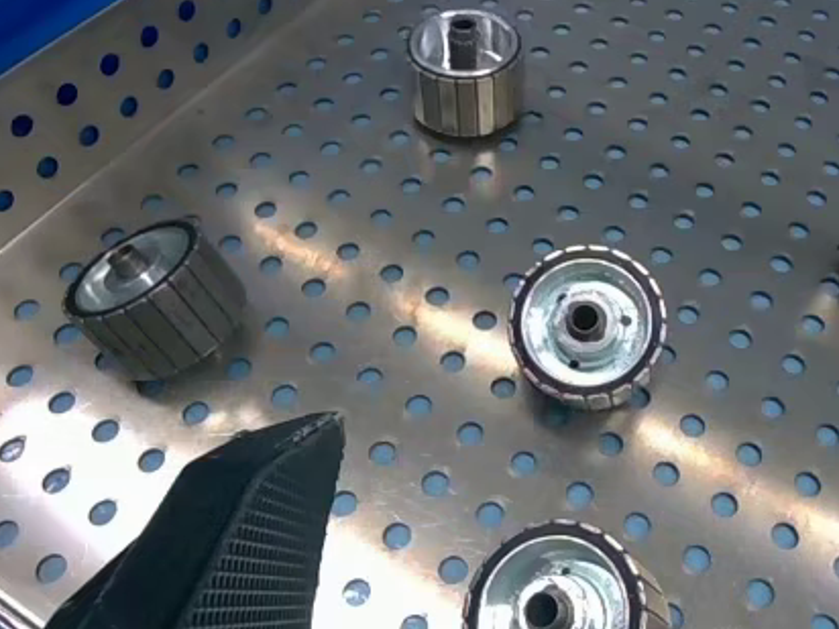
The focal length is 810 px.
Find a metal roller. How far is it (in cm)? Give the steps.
Location: (155, 302)
Opposite edges: (106, 352), (211, 247)
Apparent size = sqrt((211 - 106)^2 + (352 - 247)^2) = 148 px
True size: about 3.7 cm
Depth = focal length * true size / apparent size = 810 * 3.7 / 148 = 20.2 cm
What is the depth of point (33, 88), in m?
0.226
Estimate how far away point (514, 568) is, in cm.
17.6
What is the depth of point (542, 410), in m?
0.222
